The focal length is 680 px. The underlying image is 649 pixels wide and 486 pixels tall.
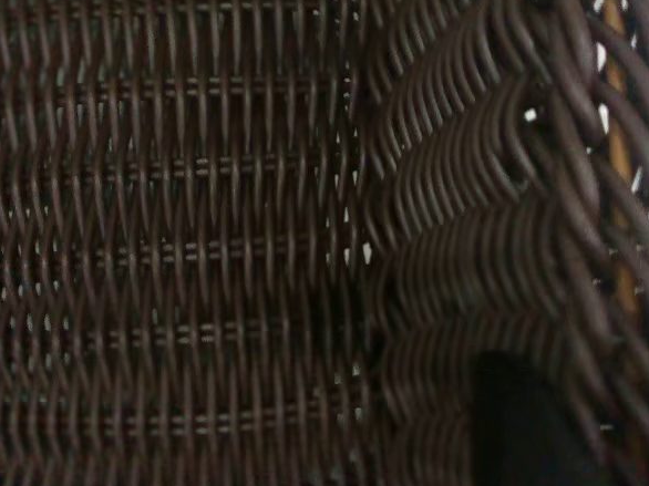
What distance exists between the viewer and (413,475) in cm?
16.8

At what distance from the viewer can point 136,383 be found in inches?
7.45

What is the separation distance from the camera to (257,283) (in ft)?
0.628

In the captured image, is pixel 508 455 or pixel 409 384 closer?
pixel 508 455

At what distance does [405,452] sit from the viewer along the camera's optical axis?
0.564 ft

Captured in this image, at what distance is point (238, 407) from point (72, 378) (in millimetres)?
47

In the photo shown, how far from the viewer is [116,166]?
19.6 centimetres

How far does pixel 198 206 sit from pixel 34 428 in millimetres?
76

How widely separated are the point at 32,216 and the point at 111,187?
2.4cm

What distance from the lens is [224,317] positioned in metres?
0.190

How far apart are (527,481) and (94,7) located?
0.182m

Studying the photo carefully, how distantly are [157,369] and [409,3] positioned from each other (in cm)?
11.9

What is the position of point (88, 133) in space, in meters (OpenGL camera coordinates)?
(-0.068, 0.032, -0.198)

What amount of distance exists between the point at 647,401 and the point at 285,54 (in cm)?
14.5

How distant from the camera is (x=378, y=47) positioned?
19.3 centimetres

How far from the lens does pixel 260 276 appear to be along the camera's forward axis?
0.191 m

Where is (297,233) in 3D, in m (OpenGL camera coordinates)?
(-0.008, 0.003, -0.192)

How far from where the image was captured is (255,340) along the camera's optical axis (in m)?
0.189

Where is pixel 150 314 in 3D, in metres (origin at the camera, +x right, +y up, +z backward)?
(-0.049, -0.020, -0.191)

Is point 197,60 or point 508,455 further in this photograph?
point 197,60

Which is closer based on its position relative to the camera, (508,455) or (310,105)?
(508,455)
